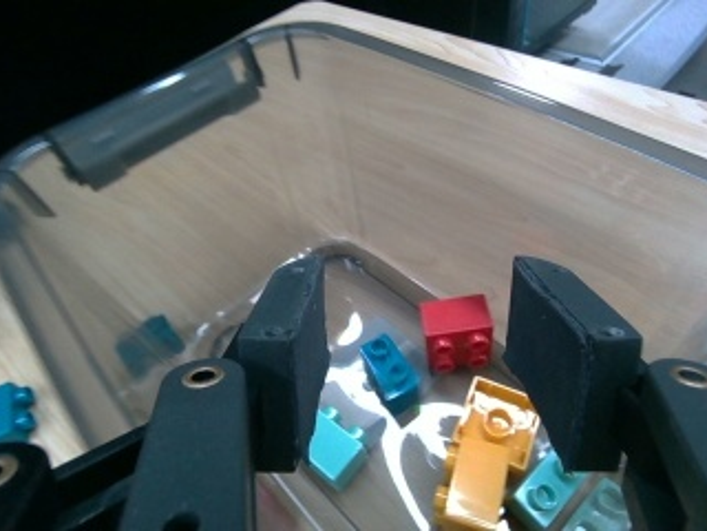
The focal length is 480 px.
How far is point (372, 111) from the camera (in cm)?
22.8
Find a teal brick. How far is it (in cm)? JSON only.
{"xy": [389, 372], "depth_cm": 21.9}
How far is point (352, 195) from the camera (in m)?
0.28
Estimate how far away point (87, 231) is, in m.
0.20
